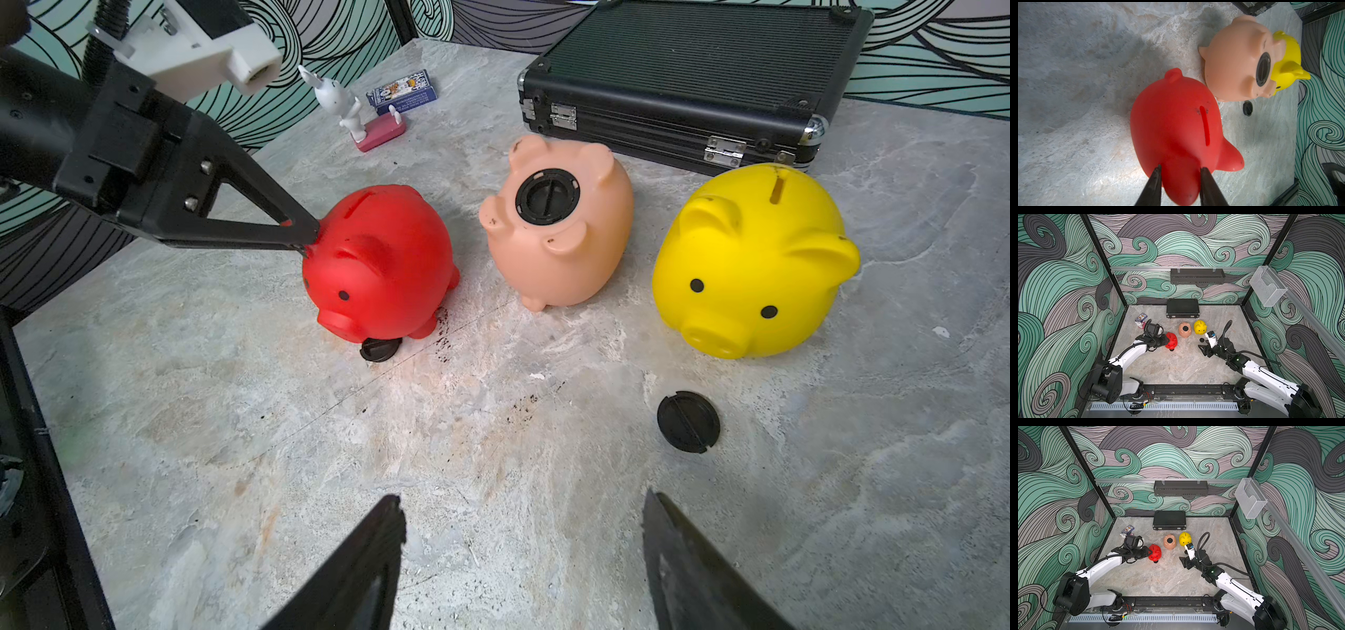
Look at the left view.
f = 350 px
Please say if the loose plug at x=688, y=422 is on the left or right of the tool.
right

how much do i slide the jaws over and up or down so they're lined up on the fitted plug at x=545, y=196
right 0.8 inches, then up 1.8 inches

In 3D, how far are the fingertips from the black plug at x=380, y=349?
around 9.6 inches

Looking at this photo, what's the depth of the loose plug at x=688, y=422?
around 9.3 inches

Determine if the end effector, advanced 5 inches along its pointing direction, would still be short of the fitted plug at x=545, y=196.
yes

